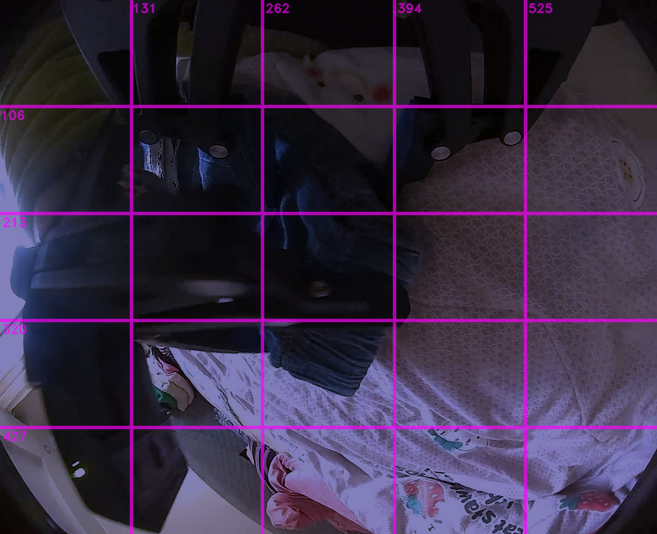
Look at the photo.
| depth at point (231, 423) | 144.9 centimetres |
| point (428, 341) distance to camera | 11.6 centimetres |
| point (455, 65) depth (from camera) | 4.0 centimetres |
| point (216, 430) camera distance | 154.5 centimetres |
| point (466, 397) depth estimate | 11.4 centimetres |
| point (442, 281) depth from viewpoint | 10.0 centimetres |
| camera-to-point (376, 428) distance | 21.0 centimetres |
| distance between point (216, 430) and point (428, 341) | 215.1 centimetres |
